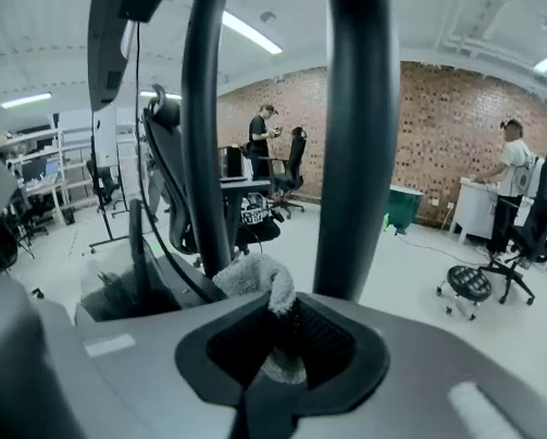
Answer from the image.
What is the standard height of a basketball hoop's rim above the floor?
A standard basketball rim is 10 feet, or about 3.05 metres, above the floor.
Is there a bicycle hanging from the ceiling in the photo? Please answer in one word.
No
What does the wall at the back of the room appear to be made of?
The back wall appears to be made of brick.
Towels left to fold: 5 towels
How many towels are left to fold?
There are 5 towels left to fold.
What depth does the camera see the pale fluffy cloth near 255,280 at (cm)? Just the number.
11.6
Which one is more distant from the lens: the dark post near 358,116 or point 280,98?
point 280,98
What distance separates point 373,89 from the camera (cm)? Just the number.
6.0
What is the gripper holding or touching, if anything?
A pale grey fluffy cloth
